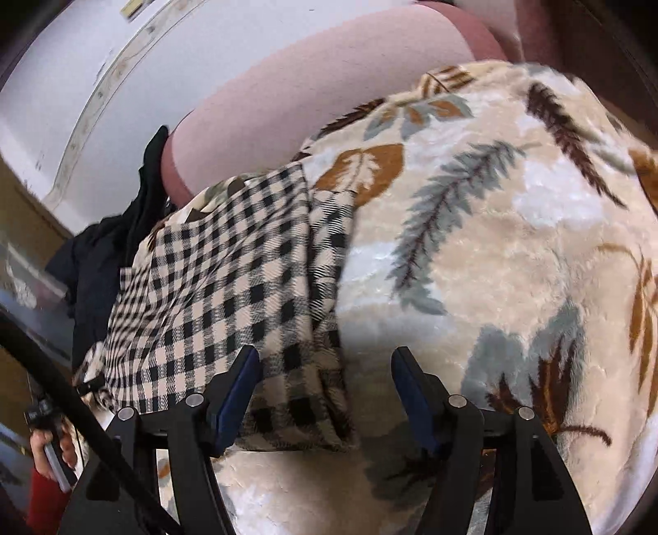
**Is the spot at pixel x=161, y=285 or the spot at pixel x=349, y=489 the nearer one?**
spot at pixel x=349, y=489

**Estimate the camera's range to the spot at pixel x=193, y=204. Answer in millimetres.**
459

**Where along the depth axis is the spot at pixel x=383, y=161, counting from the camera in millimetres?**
256

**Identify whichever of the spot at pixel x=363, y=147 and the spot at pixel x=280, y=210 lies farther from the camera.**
spot at pixel x=363, y=147

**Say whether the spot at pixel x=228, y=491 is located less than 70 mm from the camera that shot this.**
No

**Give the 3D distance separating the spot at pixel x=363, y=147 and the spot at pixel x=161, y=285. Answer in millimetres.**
329

